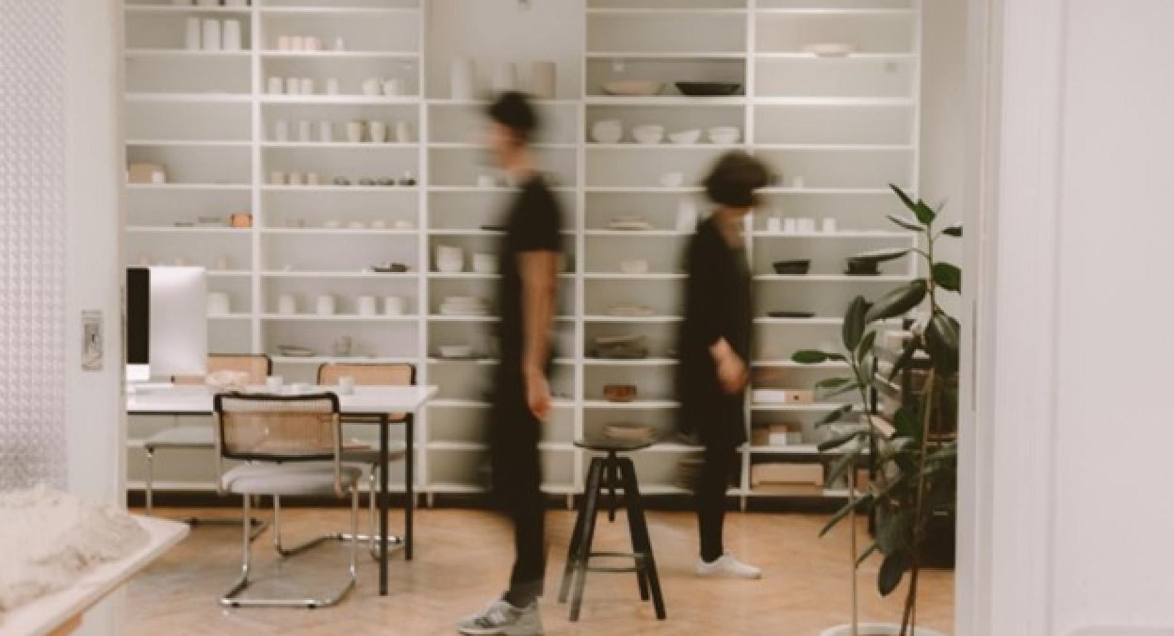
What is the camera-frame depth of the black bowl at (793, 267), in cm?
752.3
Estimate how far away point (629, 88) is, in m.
7.57
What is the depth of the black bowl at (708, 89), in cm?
755.9
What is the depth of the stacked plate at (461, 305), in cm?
759.0
